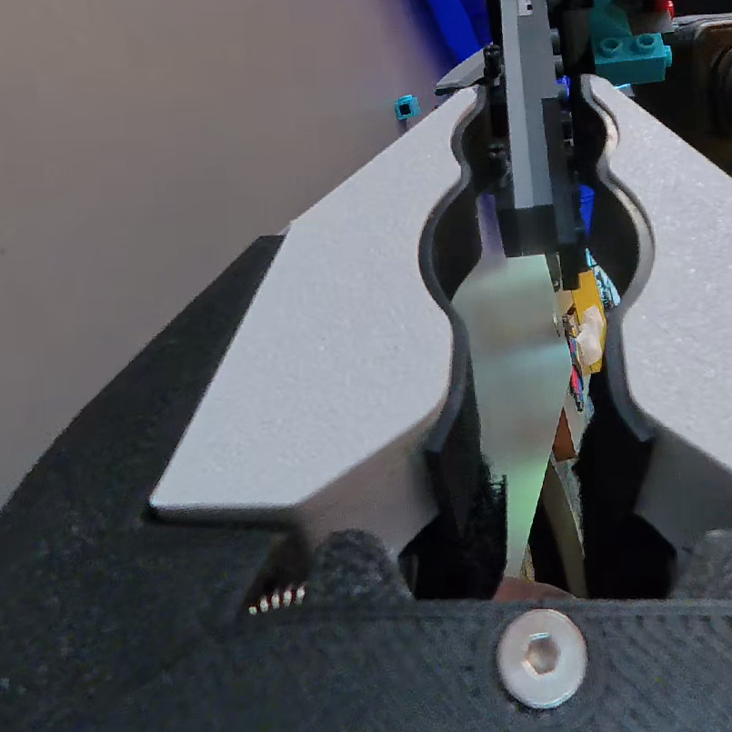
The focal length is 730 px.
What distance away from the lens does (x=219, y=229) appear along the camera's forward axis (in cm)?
16.6

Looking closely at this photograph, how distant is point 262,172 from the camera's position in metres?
0.19

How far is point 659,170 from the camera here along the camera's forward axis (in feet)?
0.32

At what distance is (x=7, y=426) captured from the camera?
11.1 centimetres

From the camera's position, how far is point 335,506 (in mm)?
72

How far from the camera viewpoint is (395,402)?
0.08 m

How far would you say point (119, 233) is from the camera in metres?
0.14

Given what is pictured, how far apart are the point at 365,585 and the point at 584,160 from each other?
0.272ft

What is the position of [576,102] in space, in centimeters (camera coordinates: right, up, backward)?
(3.7, 4.7, -12.2)

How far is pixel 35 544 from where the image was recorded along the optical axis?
75 mm

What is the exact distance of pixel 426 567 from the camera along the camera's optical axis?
21.2 centimetres

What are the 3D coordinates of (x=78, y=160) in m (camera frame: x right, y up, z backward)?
(-0.045, 0.035, -0.128)

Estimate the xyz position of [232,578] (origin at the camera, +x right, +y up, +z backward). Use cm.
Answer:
(-0.9, -1.5, -6.9)
